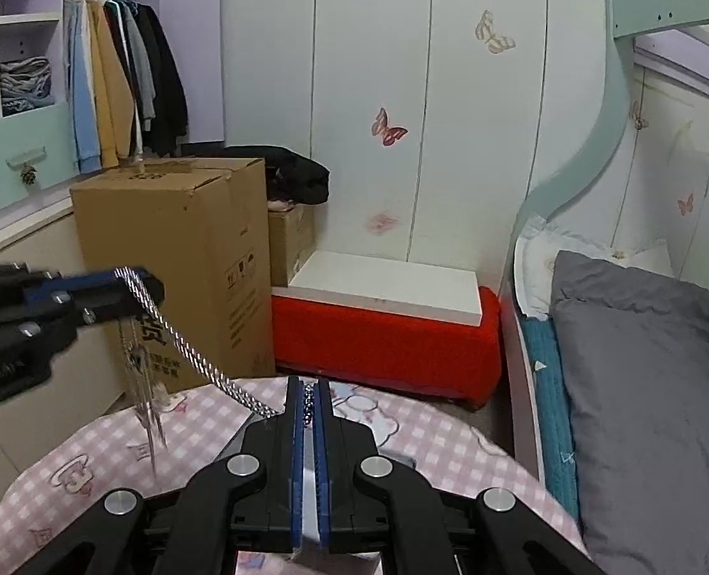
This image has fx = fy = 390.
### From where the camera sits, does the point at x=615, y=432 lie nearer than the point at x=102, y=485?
No

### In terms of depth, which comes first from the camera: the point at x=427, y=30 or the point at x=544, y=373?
point at x=544, y=373

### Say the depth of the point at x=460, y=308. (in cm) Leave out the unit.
120

